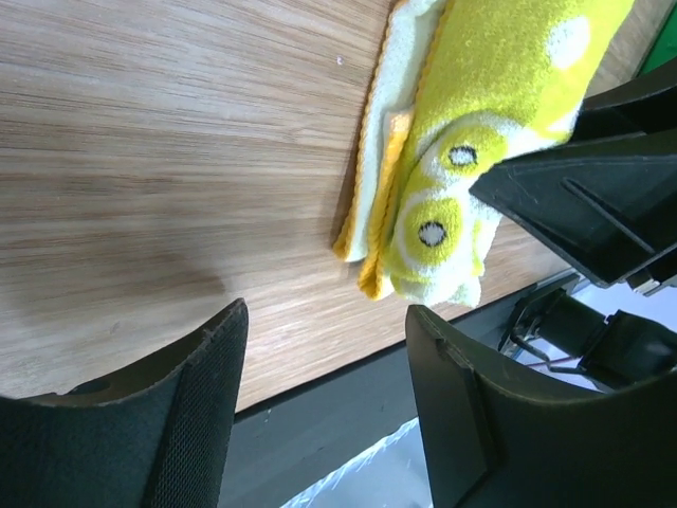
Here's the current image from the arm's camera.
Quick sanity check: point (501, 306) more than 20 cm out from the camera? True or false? true
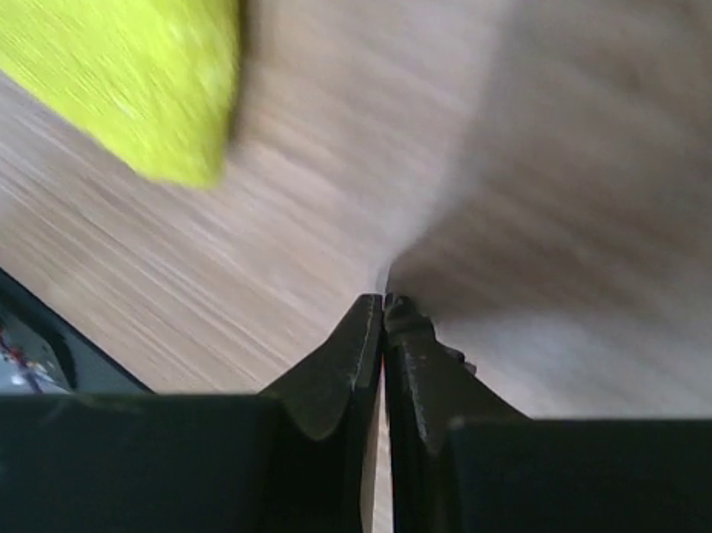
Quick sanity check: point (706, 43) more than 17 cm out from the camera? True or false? false
